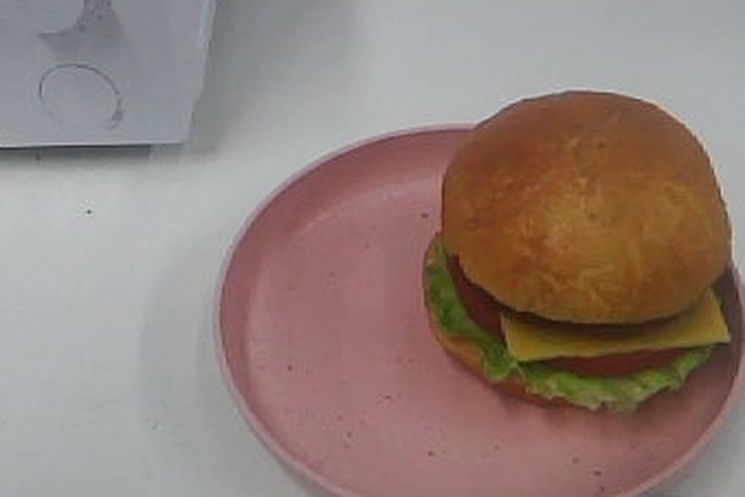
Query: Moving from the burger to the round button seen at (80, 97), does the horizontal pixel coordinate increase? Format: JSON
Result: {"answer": "no"}
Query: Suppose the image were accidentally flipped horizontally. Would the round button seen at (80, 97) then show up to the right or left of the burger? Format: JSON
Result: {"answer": "right"}
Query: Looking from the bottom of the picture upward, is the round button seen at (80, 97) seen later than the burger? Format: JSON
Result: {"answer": "yes"}
